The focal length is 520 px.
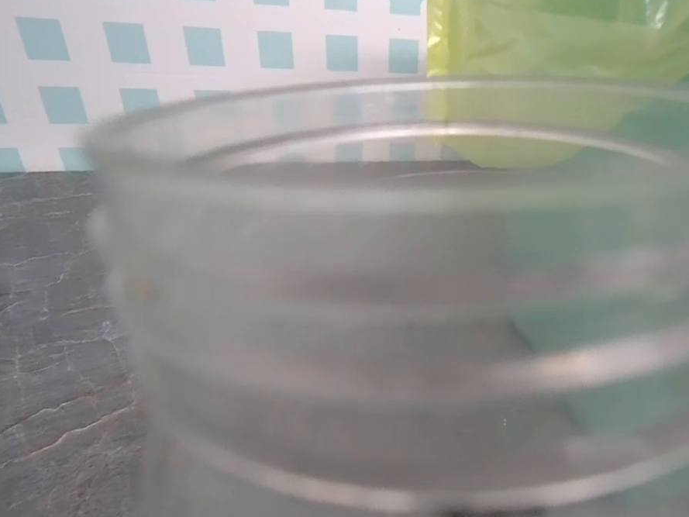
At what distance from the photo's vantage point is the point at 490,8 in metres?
0.184

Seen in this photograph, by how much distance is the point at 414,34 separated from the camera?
0.526m

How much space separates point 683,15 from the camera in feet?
0.434

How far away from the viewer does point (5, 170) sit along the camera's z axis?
1.821 ft

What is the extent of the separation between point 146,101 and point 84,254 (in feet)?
0.584

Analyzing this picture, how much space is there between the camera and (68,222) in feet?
1.467

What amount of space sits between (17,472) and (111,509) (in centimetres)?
5.0

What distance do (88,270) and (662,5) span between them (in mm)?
371

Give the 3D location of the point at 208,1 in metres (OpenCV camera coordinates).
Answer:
(-0.107, -0.203, 0.501)

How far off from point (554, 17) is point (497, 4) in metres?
0.024

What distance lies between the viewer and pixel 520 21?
17.5 centimetres

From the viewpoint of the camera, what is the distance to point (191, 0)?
499 mm

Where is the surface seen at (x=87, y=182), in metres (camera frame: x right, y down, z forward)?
(-0.202, -0.055, 0.495)

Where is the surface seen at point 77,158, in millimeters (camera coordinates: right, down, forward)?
(-232, -82, 552)

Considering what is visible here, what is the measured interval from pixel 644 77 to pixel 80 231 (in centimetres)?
40.3

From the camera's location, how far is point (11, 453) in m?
0.278

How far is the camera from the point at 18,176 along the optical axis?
1.651 ft
